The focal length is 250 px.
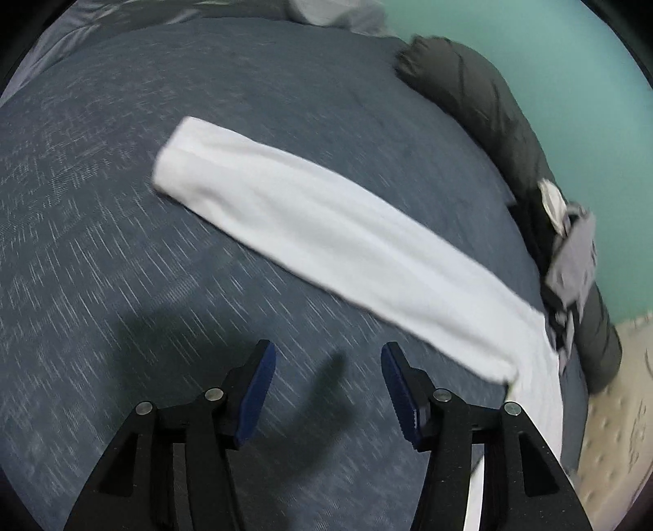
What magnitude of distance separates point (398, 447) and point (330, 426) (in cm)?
6.6

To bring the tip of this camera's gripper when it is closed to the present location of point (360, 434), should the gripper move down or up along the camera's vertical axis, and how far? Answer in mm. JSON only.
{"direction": "down", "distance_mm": 76}

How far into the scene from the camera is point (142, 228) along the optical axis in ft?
0.431

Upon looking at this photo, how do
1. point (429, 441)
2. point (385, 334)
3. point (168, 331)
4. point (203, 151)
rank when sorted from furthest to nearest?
point (385, 334)
point (203, 151)
point (168, 331)
point (429, 441)

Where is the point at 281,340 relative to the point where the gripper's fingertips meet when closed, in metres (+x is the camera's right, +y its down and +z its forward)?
(-0.028, 0.004, 0.025)

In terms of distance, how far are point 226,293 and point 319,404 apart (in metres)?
0.094

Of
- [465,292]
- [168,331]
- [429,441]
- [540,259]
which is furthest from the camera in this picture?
[540,259]

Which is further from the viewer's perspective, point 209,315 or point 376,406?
point 376,406

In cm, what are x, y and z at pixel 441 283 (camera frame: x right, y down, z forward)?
(10.8, 0.5, 22.0)

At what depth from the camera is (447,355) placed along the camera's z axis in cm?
21.0

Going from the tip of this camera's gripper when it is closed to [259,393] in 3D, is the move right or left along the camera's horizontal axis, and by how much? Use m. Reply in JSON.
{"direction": "left", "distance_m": 0.026}

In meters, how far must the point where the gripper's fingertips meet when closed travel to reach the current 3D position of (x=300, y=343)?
0.036

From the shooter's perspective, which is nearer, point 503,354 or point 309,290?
point 309,290

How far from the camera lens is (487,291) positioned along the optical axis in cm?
27.1

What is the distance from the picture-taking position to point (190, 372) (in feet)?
0.399

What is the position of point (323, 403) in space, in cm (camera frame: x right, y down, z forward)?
(-0.2, 8.2, 15.1)

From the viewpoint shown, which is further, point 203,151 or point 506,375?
point 506,375

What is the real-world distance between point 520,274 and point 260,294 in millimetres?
506

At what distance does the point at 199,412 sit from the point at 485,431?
94 mm

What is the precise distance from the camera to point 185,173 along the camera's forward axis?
140mm

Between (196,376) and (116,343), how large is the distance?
2.13 inches

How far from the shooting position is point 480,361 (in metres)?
0.221

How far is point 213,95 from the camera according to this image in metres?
0.193

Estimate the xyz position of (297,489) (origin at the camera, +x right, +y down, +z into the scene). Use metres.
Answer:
(-0.019, 0.137, 0.120)

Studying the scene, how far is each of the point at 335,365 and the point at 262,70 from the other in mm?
360

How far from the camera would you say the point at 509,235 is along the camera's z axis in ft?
1.445

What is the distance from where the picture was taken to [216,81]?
202mm
